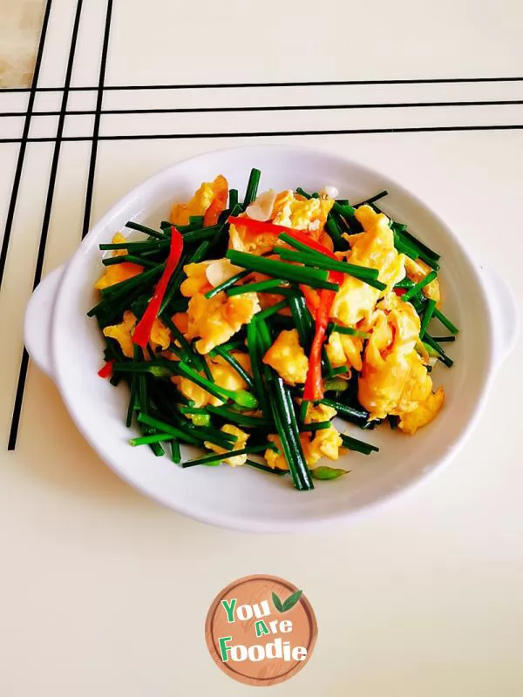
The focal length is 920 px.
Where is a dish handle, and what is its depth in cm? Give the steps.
Position in the image: (42, 321)
Edges: (38, 367), (51, 271)
Span in pixels = √((51 - 38)² + (367 - 271)²) = 97 px
Real span ≈ 4.9 cm
Distance = focal length · real span / span in pixels = 920 · 4.9 / 97 = 46.5 cm
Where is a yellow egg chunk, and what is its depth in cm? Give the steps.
Position in the image: (393, 362)
Edges: (390, 413), (394, 294)
Span in pixels = √((394 - 390)² + (413 - 294)²) = 119 px
Real span ≈ 5.9 cm
Distance = focal length · real span / span in pixels = 920 · 5.9 / 119 = 45.6 cm
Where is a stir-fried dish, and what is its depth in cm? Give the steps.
Position in the image: (271, 328)
Edges: (88, 313), (454, 334)
Span in pixels = √((454 - 88)² + (334 - 313)²) = 367 px
Real span ≈ 18.0 cm
Distance = focal length · real span / span in pixels = 920 · 18.0 / 367 = 45.1 cm
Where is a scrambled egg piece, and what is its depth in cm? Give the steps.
Position in the image: (370, 258)
Edges: (350, 326), (383, 213)
Span in pixels = √((383 - 350)² + (326 - 213)²) = 118 px
Real span ≈ 5.7 cm
Distance = focal length · real span / span in pixels = 920 · 5.7 / 118 = 44.4 cm
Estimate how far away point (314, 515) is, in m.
0.43
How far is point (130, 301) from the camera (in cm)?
47.0
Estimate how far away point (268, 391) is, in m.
0.45
